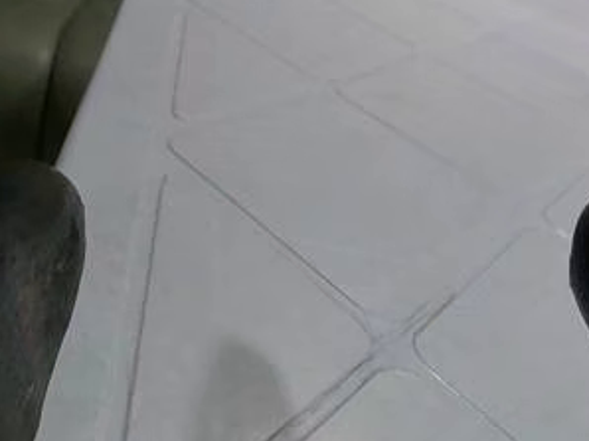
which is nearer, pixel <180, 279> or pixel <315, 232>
pixel <180, 279>
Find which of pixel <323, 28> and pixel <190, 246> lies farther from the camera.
pixel <323, 28>
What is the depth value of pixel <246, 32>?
16.7 inches
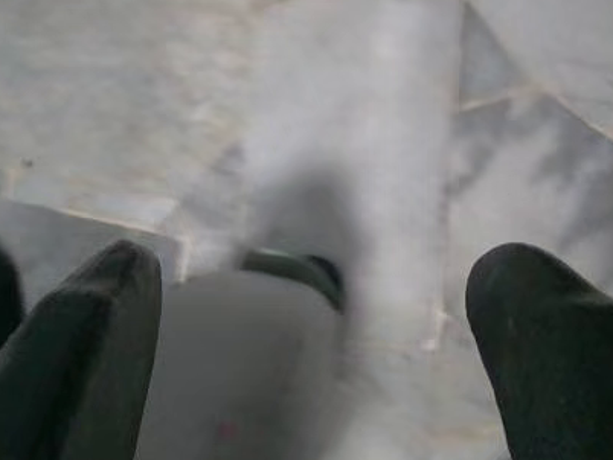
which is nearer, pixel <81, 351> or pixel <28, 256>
pixel <81, 351>
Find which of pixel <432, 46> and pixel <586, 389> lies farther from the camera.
pixel <432, 46>
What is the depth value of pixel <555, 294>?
3.2 inches
